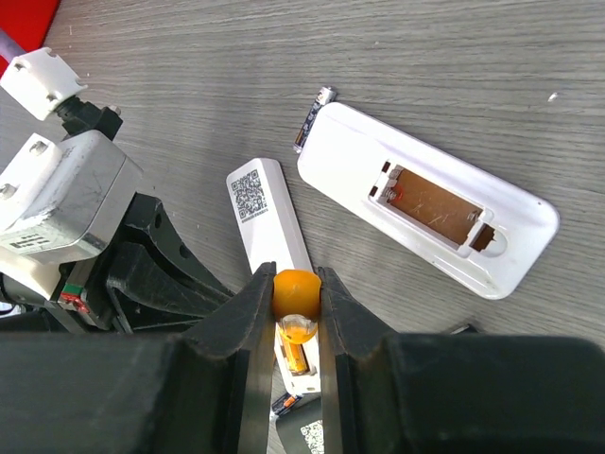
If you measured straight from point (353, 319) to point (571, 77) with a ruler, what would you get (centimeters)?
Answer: 14.7 cm.
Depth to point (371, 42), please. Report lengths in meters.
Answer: 0.204 m.
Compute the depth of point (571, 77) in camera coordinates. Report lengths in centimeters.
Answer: 15.4 cm.
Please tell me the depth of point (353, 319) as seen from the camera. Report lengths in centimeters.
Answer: 8.9 cm.
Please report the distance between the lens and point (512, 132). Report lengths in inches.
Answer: 6.6 in.
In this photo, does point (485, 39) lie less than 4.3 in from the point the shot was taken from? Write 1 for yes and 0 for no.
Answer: 0
